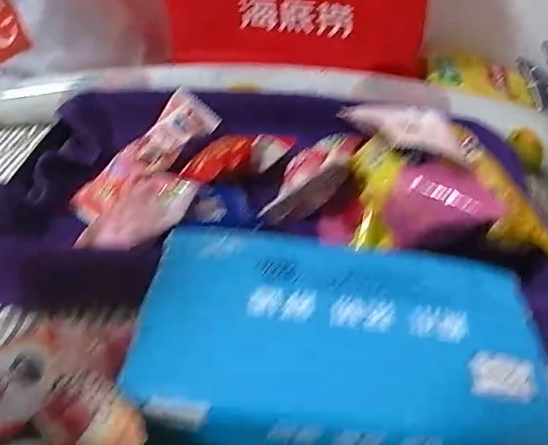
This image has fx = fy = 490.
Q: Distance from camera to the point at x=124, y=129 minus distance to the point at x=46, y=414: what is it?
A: 260mm
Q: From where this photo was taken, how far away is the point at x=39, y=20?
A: 371mm
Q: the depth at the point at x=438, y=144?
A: 226mm
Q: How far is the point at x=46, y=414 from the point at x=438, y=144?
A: 203mm
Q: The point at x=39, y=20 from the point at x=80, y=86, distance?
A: 76mm
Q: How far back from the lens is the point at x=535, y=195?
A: 382mm
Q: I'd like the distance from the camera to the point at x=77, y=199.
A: 297mm
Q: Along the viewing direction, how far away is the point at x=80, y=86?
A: 386mm
